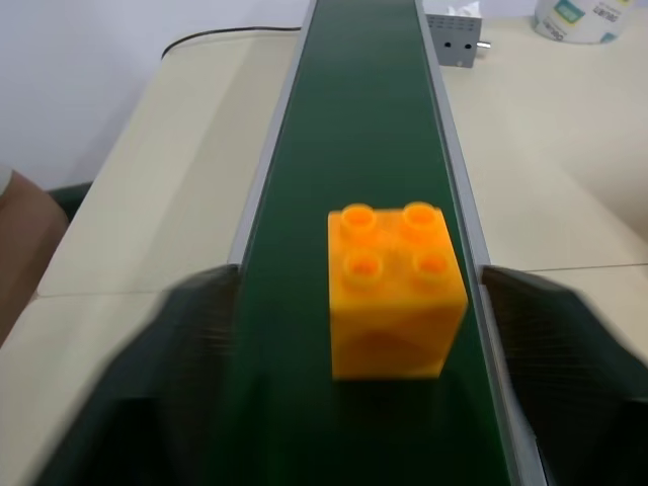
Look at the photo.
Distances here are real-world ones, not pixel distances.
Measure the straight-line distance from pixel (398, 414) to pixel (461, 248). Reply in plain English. Straight line: 6.2 cm.
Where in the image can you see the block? (393, 293)
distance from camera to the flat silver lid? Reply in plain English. I can't spot any flat silver lid.
